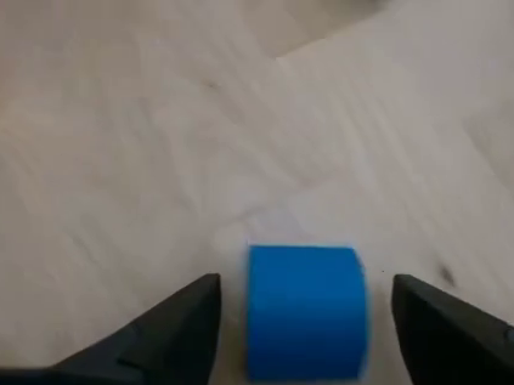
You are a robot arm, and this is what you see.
The horizontal offset in the image from the tool tip to the blue block is 2mm to the left.
